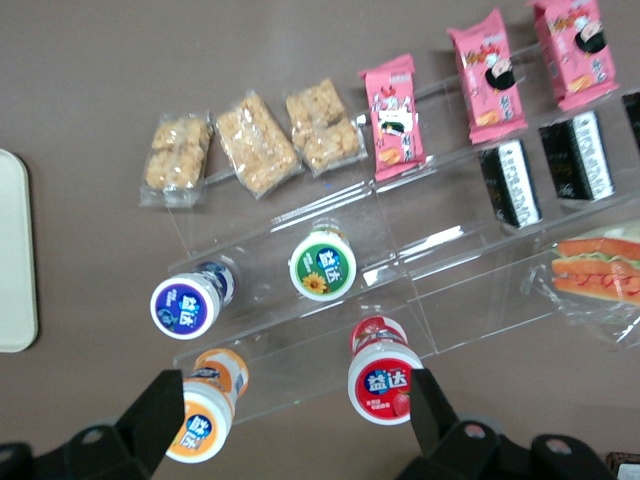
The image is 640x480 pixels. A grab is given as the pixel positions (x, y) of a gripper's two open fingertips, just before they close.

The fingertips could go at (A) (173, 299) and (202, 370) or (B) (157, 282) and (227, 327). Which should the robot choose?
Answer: B

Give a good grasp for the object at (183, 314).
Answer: [[169, 265], [220, 331]]

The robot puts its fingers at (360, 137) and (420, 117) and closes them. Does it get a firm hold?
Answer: Yes

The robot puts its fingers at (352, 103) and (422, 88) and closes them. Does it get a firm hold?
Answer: Yes

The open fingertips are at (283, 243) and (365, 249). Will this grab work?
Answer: Yes

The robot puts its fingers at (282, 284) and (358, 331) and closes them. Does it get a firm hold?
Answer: No

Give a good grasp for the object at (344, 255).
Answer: [[283, 251], [365, 271]]

